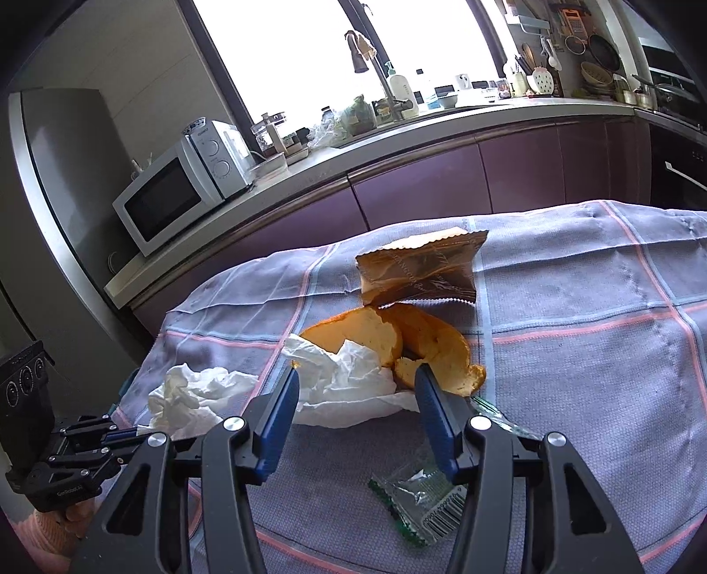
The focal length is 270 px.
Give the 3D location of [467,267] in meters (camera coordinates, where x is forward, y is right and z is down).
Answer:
(0.166, 0.074, -0.024)

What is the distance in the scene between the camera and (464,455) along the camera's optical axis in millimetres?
66

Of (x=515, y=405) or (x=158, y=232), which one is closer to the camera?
(x=515, y=405)

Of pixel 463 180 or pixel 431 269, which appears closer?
pixel 431 269

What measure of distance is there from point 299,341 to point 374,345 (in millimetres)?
44

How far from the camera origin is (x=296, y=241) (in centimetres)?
60.1

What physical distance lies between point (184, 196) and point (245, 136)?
0.457m

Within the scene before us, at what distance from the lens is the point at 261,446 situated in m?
0.073

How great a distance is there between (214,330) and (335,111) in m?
0.983

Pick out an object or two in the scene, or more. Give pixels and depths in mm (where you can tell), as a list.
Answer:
- orange peel (398,340): 155 mm
- clear green-edged wrapper (420,499)
- kitchen counter (354,145)
- brown snack wrapper (420,273): 134 mm
- microwave (177,189): 629 mm

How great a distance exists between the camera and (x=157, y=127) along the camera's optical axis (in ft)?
2.426

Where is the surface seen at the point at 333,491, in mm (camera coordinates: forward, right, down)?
(122, -12, 101)

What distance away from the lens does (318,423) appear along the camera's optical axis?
0.138 metres

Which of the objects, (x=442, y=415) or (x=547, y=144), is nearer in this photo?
(x=442, y=415)

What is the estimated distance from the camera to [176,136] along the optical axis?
79.5 cm

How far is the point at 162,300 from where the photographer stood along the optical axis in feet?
2.006

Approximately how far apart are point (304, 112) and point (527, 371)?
47.93 inches

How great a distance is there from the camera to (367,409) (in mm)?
130
